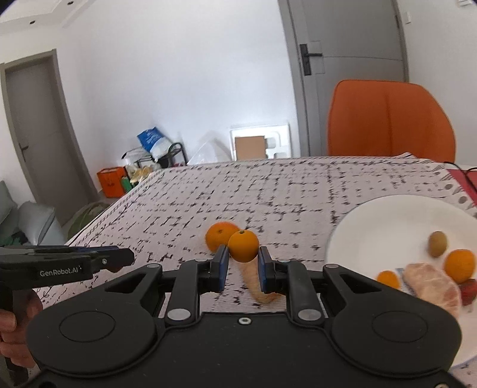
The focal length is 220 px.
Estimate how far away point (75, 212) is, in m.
2.124
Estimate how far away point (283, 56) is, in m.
1.324
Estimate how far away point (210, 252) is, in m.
0.257
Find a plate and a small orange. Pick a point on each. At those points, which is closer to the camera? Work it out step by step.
Plate: pixel (385, 233), depth ~ 20.6 cm
Small orange: pixel (219, 233), depth ~ 23.8 cm
Compare the depths: 20.6 < 23.8
Closer: plate
